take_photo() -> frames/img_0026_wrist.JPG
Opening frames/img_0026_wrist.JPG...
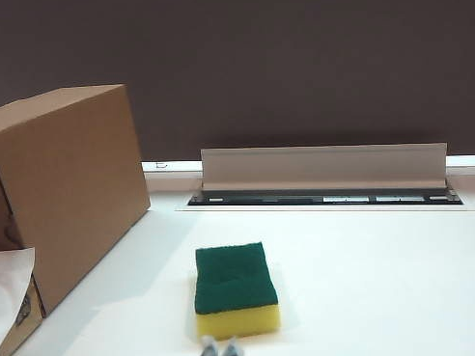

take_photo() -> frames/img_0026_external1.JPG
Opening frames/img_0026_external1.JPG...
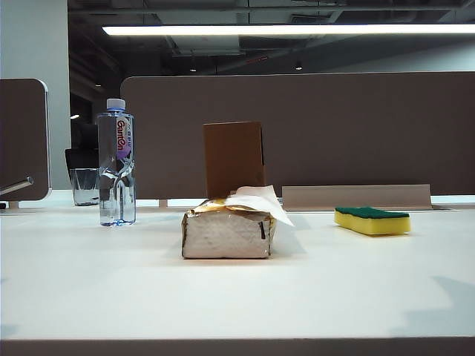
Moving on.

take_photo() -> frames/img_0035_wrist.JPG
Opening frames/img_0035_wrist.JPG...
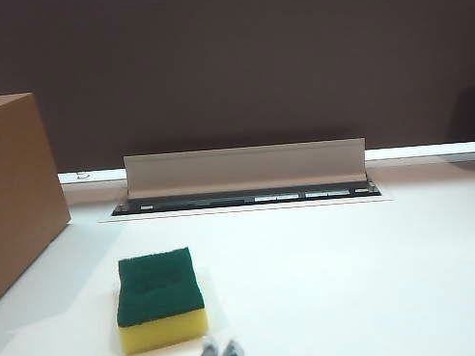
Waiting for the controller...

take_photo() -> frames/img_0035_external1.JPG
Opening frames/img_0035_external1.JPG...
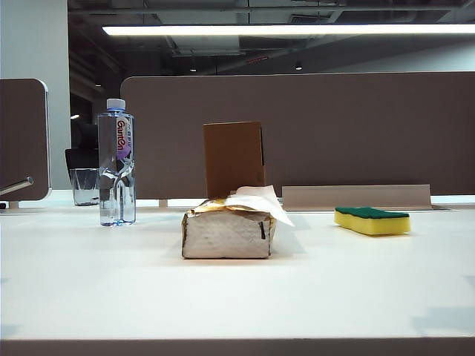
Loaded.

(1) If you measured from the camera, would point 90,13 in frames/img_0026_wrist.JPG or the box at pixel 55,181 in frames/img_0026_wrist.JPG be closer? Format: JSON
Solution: {"result": "box at pixel 55,181 in frames/img_0026_wrist.JPG"}
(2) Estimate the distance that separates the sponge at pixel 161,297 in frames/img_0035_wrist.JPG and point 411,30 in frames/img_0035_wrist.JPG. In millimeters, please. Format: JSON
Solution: {"result_mm": 514}
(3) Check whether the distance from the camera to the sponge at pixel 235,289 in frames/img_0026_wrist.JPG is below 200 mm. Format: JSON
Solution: {"result": false}
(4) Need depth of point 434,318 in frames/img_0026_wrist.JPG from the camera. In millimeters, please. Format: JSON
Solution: {"result_mm": 365}
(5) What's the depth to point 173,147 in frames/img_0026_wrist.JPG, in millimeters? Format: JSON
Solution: {"result_mm": 744}
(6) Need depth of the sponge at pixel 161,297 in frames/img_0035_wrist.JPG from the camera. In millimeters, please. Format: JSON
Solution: {"result_mm": 379}
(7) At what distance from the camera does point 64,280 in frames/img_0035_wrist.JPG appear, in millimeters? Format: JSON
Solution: {"result_mm": 475}
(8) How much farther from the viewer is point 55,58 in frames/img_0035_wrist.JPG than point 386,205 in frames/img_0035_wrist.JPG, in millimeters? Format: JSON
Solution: {"result_mm": 100}
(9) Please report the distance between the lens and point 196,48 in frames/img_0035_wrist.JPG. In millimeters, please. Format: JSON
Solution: {"result_mm": 650}
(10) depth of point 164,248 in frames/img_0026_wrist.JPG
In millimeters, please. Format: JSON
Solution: {"result_mm": 521}
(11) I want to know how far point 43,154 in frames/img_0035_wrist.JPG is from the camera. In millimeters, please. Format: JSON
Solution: {"result_mm": 551}
